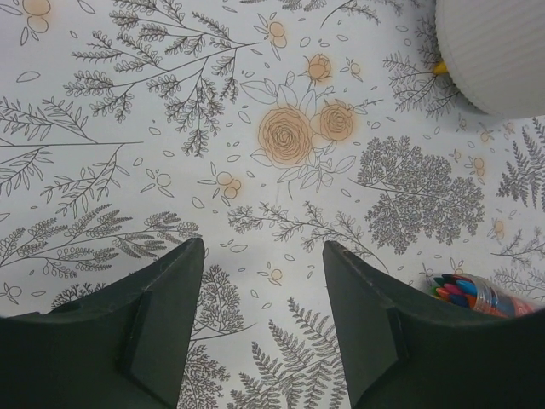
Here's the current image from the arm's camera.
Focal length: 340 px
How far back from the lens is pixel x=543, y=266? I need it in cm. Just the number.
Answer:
31.1
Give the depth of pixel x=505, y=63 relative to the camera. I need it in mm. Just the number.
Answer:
213
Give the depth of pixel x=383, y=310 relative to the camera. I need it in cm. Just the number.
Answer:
7.7
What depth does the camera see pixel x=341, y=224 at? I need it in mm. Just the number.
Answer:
239
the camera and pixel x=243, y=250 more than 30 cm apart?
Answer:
no
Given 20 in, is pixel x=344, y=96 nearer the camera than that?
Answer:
yes
